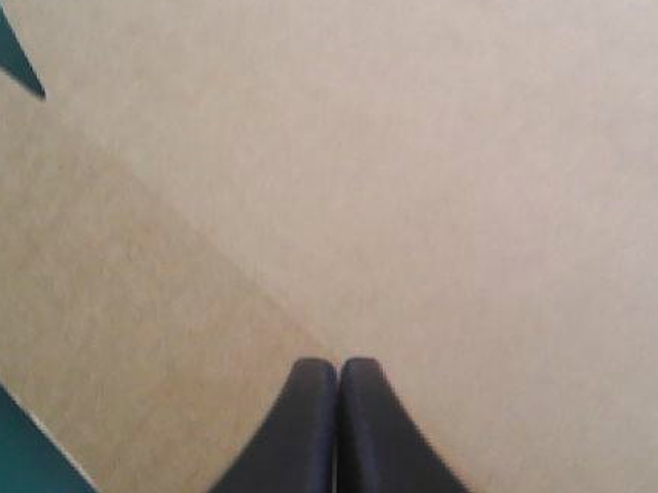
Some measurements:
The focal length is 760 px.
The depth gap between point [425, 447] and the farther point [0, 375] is 22.4 centimetres.
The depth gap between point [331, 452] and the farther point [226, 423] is 21.0 centimetres.
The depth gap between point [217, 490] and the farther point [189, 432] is 22.8 centimetres.
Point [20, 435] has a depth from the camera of 32.3 centimetres.
